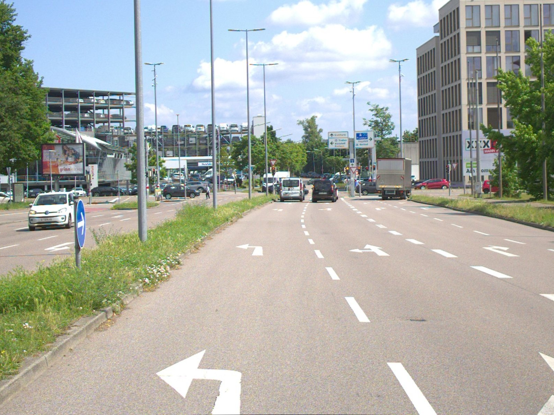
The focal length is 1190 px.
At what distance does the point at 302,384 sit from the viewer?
9331mm

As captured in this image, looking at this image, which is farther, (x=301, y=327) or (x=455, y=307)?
(x=455, y=307)

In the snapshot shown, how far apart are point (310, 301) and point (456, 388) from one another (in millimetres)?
6810

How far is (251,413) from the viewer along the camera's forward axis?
8145 millimetres

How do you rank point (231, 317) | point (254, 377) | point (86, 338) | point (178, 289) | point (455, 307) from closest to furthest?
point (254, 377) → point (86, 338) → point (231, 317) → point (455, 307) → point (178, 289)

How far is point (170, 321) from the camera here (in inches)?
535

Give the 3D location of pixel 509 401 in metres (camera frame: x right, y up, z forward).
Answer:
(1.70, -1.41, 8.69)

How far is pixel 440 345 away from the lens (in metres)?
11.7

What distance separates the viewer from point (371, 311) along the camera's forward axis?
14.8 metres

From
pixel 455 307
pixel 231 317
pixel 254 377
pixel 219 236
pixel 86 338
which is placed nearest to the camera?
pixel 254 377

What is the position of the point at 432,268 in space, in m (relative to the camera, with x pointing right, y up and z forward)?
(2.97, -1.16, 22.62)

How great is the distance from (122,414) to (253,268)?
14.2 meters

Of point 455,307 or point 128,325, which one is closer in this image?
point 128,325

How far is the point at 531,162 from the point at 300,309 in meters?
59.8

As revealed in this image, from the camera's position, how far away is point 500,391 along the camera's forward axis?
9.08 metres

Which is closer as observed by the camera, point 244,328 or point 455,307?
point 244,328

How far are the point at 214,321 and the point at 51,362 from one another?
13.4ft

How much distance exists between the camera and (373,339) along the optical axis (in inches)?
477

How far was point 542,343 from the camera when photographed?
470 inches

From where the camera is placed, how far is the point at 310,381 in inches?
371

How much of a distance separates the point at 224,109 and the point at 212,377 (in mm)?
44165

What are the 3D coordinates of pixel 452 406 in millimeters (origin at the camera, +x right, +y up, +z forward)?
(1254, -1414, 8476)

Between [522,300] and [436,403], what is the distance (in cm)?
797
